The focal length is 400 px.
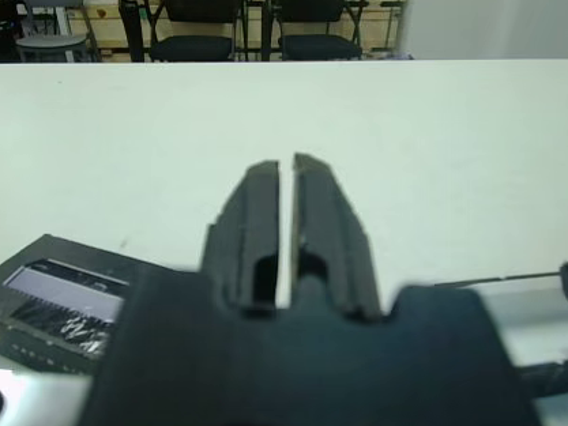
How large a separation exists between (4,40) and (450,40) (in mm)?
3246

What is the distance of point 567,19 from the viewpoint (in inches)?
93.68

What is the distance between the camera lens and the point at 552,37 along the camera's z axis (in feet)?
8.009

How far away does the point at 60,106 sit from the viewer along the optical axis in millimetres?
447

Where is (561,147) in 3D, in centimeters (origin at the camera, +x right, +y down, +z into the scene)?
(26.3, -6.2, 37.8)

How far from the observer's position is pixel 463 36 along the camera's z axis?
2.495 m

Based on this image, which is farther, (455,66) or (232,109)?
(455,66)

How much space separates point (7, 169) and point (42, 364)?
0.231 m

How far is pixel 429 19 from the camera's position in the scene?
2.470 m

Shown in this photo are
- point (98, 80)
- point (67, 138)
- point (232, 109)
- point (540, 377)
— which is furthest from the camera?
point (98, 80)

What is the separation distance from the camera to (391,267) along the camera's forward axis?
24.0 centimetres

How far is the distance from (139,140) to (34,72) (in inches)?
11.68

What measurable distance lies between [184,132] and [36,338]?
0.888ft

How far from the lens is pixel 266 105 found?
46.0 centimetres

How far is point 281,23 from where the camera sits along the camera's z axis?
2.324 m

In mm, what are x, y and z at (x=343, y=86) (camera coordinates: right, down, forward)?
(78, -165, 518)

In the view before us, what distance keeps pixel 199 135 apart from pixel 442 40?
102.47 inches

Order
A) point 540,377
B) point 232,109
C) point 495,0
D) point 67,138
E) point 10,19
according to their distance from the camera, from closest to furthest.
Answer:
point 540,377 < point 67,138 < point 232,109 < point 495,0 < point 10,19

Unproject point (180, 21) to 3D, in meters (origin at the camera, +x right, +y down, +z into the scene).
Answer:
(-0.597, -1.109, 2.292)

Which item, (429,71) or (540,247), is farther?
(429,71)

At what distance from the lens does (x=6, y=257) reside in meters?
0.240

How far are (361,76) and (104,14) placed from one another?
7.802 feet

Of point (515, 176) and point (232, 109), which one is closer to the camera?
point (515, 176)
